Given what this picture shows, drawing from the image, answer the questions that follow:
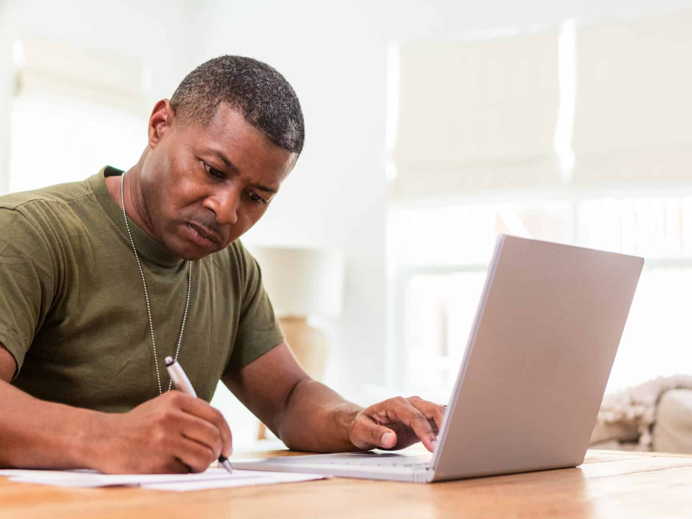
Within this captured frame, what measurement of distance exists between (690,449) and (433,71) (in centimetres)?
277

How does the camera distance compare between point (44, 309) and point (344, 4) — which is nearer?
point (44, 309)

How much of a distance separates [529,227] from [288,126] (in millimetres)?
3680

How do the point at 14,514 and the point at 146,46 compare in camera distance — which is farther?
the point at 146,46

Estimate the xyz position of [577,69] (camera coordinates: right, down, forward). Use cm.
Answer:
(113, -93, 503)

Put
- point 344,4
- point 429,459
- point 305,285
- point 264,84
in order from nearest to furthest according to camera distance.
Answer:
point 429,459 → point 264,84 → point 305,285 → point 344,4

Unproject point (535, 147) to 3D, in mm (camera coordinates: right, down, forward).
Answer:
(938, -554, 5094)

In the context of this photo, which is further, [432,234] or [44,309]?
[432,234]

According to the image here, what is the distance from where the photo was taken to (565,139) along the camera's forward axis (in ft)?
16.7

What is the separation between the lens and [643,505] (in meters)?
0.95

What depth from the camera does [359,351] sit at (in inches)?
215

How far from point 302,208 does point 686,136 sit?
6.83 feet

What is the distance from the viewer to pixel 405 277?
5462mm

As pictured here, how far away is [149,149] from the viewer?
1.78m

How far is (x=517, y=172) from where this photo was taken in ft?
16.8

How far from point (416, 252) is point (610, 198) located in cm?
105

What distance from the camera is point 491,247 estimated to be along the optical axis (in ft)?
16.8

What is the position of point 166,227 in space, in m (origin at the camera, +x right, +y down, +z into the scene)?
(-0.30, -0.05, 1.68)

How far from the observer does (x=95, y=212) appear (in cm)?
169

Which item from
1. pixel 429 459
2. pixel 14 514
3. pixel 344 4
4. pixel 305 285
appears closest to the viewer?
pixel 14 514

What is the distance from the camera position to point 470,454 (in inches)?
44.1

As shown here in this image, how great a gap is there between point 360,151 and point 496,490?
4.63 m

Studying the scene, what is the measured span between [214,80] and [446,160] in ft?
12.2
